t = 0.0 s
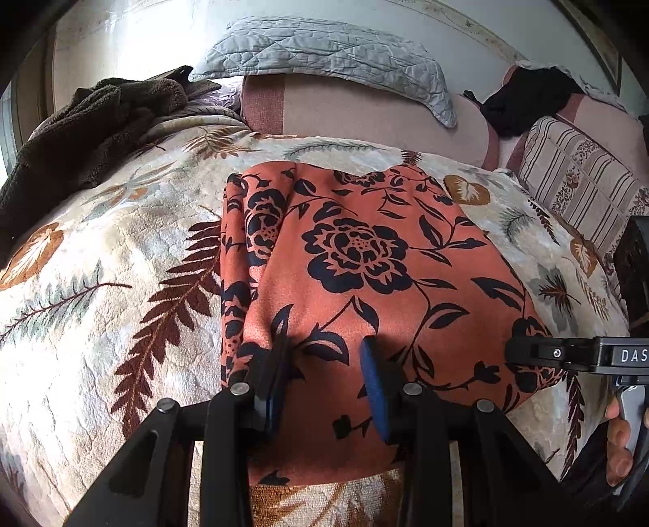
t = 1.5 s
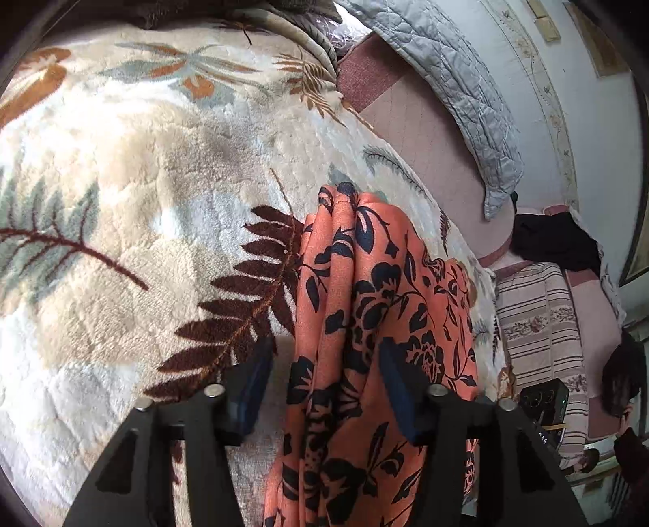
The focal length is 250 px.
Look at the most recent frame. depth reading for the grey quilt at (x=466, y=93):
301 millimetres
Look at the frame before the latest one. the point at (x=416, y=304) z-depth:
136 millimetres
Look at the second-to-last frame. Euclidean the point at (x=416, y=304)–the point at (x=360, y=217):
84 millimetres
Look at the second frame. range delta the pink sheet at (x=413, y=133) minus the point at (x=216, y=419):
371 millimetres
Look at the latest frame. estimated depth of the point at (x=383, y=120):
423 millimetres
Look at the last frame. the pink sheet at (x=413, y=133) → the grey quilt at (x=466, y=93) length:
156 millimetres
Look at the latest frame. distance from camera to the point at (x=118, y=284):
77 millimetres
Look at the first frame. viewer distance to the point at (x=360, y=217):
186 millimetres
